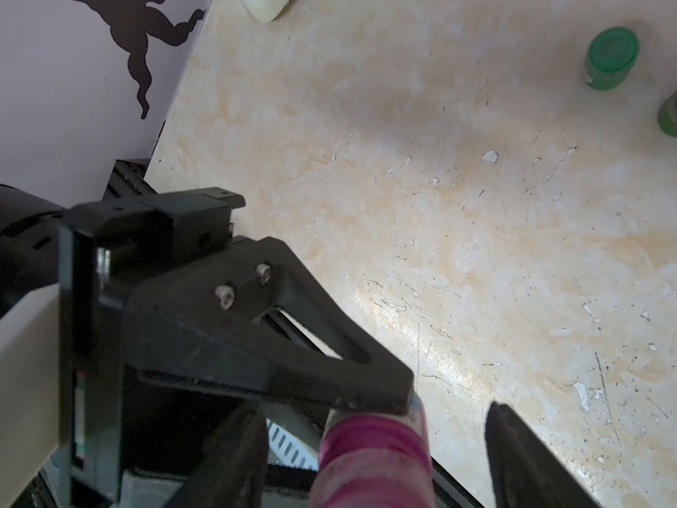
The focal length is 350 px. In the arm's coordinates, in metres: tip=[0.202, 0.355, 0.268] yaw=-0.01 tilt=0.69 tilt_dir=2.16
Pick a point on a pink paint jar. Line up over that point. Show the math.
Pink paint jar: pixel (374, 472)
Going straight down, the gripper lands at: (376, 427)
Gap right in the picture ≈ 0.003 m
Gap up in the picture ≈ -0.006 m
Picture right, in the arm's axes = (cos(yaw), sin(yaw)) = (cos(-0.01), sin(-0.01)) = (1.000, -0.010)
Picture up, in the arm's axes = (-sin(yaw), cos(yaw)) = (0.010, 1.000)
Move = gap right * picture right + gap up * picture up = 0.003 * (1.000, -0.010) + (-0.006) * (0.010, 1.000) = (0.003, -0.006) m
Target = tip + move = (0.202, 0.355) + (0.003, -0.006) = (0.205, 0.349) m
Distance to move = sqrt(0.003^2 + (-0.006)^2) = 0.007 m
Lined up already (within 0.02 m)? 0.007 < 0.02, so yes
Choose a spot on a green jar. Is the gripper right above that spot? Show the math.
Green jar: pixel (611, 56)
Going straight down, the gripper lands at: (376, 427)
Gap right in the picture ≈ 0.095 m
Gap up in the picture ≈ 0.186 m
Picture right, in the arm's axes = (cos(yaw), sin(yaw)) = (cos(-0.01), sin(-0.01)) = (1.000, -0.010)
Picture up, in the arm's axes = (-sin(yaw), cos(yaw)) = (0.010, 1.000)
Move = gap right * picture right + gap up * picture up = 0.095 * (1.000, -0.010) + 0.186 * (0.010, 1.000) = (0.097, 0.185) m
Target = tip + move = (0.202, 0.355) + (0.097, 0.185) = (0.299, 0.540) m
Distance to move = sqrt(0.097^2 + 0.185^2) = 0.209 m
Lined up (within 0.02 m)? 0.209 >= 0.02, so no
